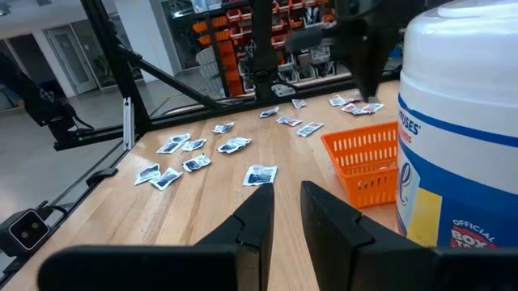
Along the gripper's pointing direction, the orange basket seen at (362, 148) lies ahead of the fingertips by 0.255 m.
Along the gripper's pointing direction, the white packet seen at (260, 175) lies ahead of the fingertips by 0.282 m.
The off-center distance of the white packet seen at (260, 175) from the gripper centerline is 0.008 m to the left.
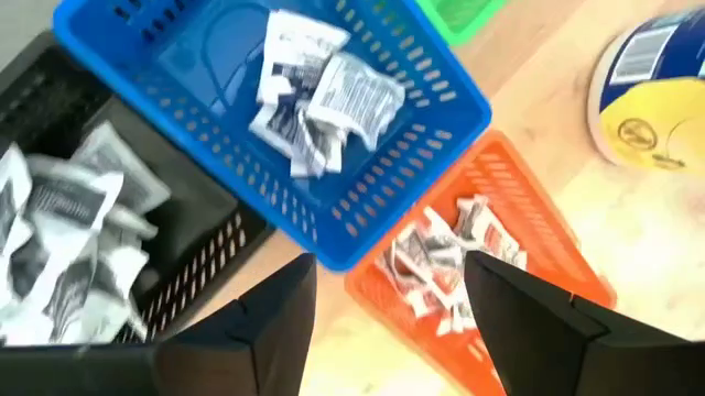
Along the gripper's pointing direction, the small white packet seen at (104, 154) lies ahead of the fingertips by 0.082 m.
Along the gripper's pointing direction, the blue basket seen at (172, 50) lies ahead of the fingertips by 0.102 m.
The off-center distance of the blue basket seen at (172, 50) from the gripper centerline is 0.105 m to the left.
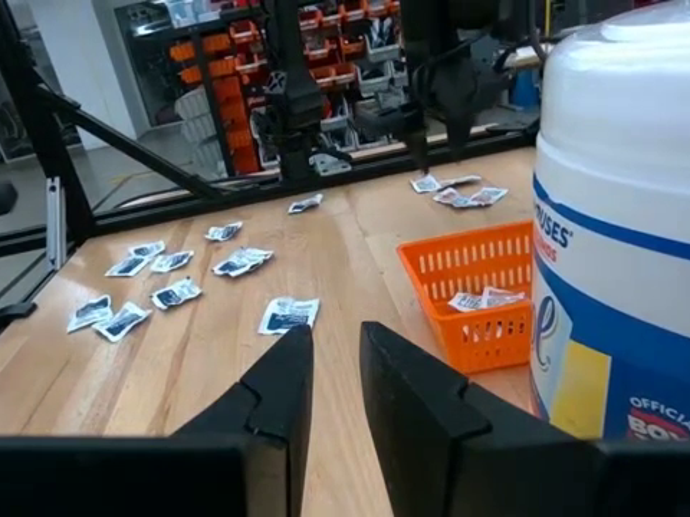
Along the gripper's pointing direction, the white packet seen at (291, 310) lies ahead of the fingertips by 0.287 m.
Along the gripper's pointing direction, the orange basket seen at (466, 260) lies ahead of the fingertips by 0.255 m.
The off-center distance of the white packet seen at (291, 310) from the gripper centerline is 0.006 m to the left.
